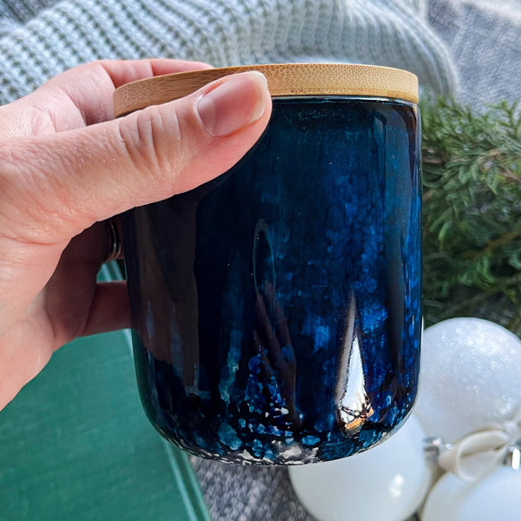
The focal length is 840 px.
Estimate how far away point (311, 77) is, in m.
0.22
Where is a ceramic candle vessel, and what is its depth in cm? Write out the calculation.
Location: (285, 273)
Edges: (240, 460), (340, 64)
Size in the image = √((340 - 240)² + (460 - 64)²) = 408 px
Real size ≈ 11.6 cm
Distance = focal length × real size / size in the image = 840 × 11.6 / 408 = 23.9 cm
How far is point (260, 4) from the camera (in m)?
0.40
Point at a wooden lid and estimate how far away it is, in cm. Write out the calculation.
Location: (275, 82)
Edges: (116, 89), (416, 79)
Size in the image = √((416 - 116)² + (89 - 79)²) = 300 px
Real size ≈ 8.1 cm
Distance = focal length × real size / size in the image = 840 × 8.1 / 300 = 22.7 cm
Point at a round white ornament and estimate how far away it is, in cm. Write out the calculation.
Location: (367, 480)
Edges: (300, 499), (426, 464)
Size in the image = √((426 - 300)² + (499 - 464)²) = 131 px
Real size ≈ 5.3 cm
Distance = focal length × real size / size in the image = 840 × 5.3 / 131 = 34.0 cm
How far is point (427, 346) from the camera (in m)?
0.34
